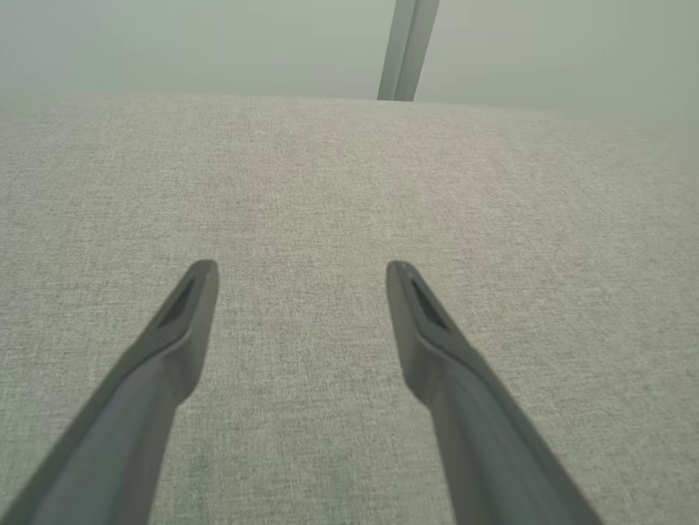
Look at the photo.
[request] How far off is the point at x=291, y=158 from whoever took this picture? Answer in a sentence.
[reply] The point at x=291, y=158 appears at a camera distance of 27.9 centimetres.
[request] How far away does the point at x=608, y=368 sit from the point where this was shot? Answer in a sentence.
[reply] As far as I can tell, the point at x=608, y=368 is 19.9 centimetres from the camera.
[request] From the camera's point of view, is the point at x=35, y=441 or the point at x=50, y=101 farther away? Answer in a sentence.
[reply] Of the point at x=50, y=101 and the point at x=35, y=441, the one with the larger depth is the point at x=50, y=101.
